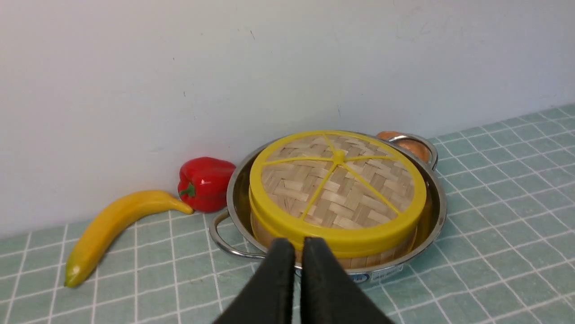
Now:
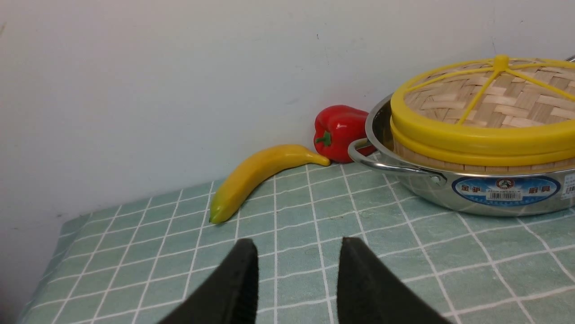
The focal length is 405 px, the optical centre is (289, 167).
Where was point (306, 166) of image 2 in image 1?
[169, 213]
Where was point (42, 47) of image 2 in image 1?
out of view
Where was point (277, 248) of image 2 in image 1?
[137, 317]
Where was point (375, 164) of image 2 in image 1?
[231, 251]
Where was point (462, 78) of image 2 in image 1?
[308, 165]
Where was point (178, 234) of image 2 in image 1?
[27, 296]
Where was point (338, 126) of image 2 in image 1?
[202, 182]
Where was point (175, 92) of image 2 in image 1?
[22, 140]
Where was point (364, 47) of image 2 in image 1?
[229, 108]
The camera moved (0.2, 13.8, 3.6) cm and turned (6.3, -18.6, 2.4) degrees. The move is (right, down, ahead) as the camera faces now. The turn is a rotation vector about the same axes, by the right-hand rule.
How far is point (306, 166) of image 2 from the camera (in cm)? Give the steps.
Same point in image 1: (169, 213)
Lens distortion: small
With the camera's turn undone = (169, 213) rotated by (-6.3, 18.6, -2.4) degrees = (306, 259)
Parallax in y = 259 - 166 = 93 px
Pixels from centre = 259 - 167 = 92 px
Depth = (focal length * move down - pixels from centre * move ahead) / parallax = (405 * 13.8 - 92 * 3.6) / 93 = (5589 - 331.2) / 93 = 5257.8 / 93 = 56.5 cm
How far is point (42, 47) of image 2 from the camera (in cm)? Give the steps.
Same point in image 1: out of view, so can't triangulate
Estimated depth ≈ 50.6 cm
